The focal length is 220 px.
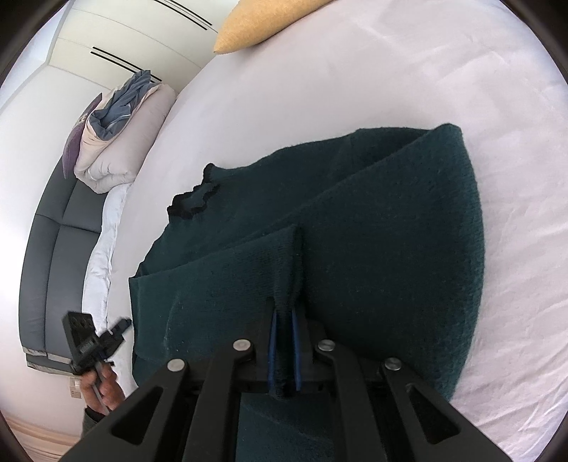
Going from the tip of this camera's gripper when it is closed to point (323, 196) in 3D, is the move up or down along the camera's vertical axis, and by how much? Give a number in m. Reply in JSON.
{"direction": "up", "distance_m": 0.064}

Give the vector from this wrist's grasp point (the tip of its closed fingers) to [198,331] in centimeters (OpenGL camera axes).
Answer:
(-7.3, -3.5, -3.8)

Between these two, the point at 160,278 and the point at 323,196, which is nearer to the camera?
the point at 323,196

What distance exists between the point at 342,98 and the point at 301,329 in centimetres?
17.7

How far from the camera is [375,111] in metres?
0.126

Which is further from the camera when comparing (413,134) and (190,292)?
(190,292)

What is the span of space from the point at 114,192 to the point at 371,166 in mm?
1338

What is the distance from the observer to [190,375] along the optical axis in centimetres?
6.5

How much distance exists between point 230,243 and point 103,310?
0.986 meters

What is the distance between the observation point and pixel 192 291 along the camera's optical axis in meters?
0.181

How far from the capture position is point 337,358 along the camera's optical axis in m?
0.069

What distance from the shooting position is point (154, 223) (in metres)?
0.384

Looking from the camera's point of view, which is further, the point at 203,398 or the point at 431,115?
the point at 431,115

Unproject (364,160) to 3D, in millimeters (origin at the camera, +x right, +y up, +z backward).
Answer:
(43, 46, -105)

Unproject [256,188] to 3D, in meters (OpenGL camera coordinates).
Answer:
(-0.021, 0.049, -0.178)

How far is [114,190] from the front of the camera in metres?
0.954

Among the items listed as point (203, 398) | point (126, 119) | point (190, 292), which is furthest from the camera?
point (126, 119)

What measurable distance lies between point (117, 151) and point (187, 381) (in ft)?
3.829

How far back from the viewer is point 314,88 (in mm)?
177

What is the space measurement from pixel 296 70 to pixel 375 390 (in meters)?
0.316

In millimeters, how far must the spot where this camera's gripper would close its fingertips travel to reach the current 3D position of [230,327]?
43

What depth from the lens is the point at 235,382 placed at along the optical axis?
0.203ft

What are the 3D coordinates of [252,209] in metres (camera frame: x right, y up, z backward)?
(-0.025, 0.031, -0.177)

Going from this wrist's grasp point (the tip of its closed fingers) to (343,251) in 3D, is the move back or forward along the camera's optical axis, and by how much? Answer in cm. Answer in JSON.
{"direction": "back", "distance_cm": 2.8}

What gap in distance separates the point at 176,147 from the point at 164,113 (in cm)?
79.3

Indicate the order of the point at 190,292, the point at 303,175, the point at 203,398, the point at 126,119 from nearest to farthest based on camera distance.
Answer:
the point at 203,398 < the point at 303,175 < the point at 190,292 < the point at 126,119

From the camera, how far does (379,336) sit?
8.3cm
